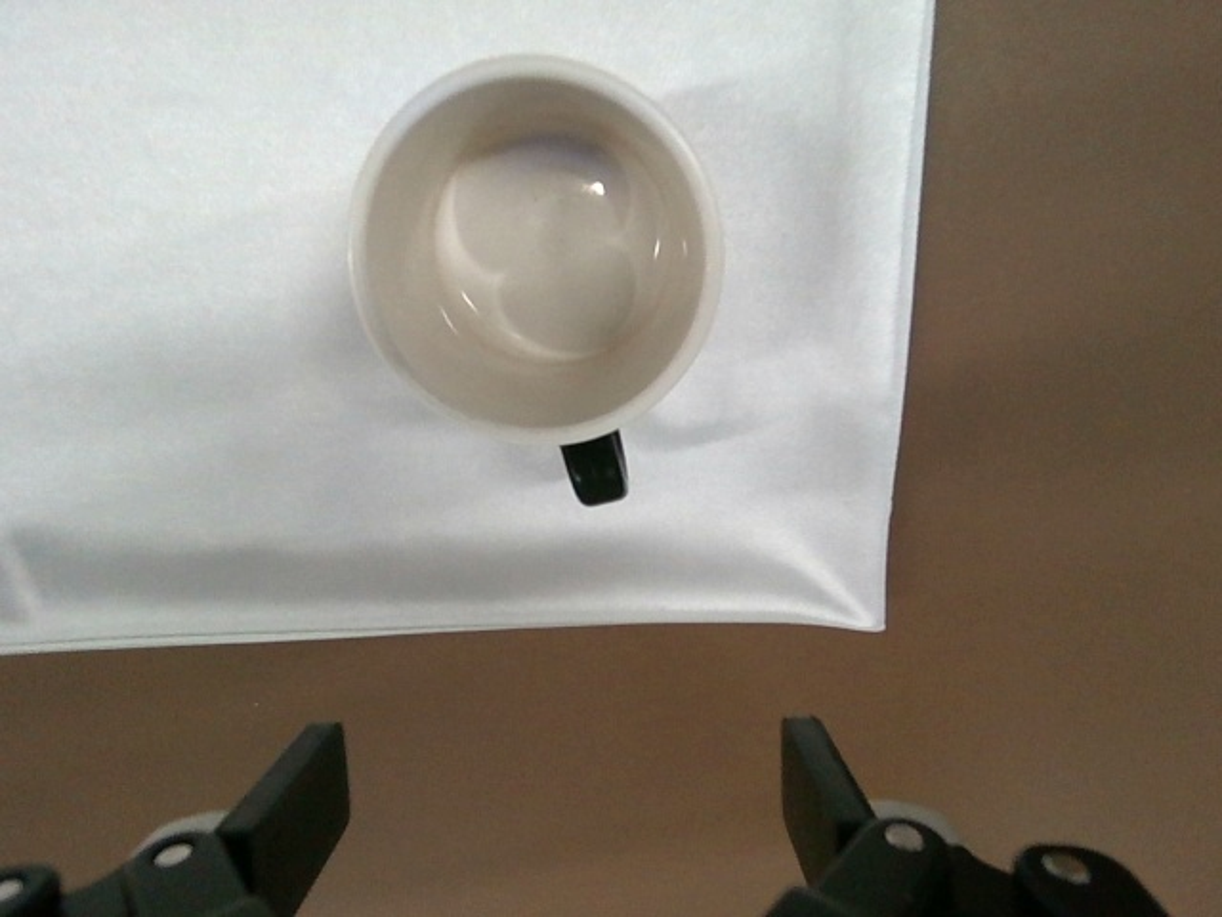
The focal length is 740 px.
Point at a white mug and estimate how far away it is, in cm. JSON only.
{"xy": [535, 247], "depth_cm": 26.2}
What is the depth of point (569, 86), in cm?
20.7
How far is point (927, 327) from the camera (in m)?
0.276
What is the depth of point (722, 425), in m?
0.283
